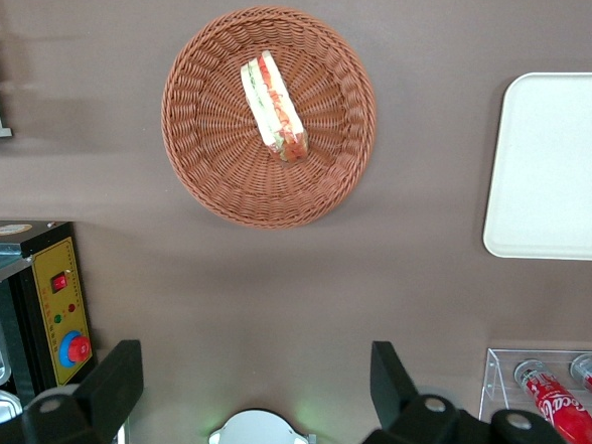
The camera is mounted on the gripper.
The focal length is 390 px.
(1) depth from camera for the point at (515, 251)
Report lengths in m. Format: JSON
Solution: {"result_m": 0.600}
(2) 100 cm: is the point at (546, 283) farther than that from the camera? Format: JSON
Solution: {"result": false}
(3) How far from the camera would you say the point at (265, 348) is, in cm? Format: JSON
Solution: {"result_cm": 68.4}
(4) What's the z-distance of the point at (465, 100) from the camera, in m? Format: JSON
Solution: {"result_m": 0.551}
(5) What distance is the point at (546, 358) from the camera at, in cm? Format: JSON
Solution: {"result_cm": 64.5}
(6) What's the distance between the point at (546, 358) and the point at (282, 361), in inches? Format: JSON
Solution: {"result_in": 17.2}
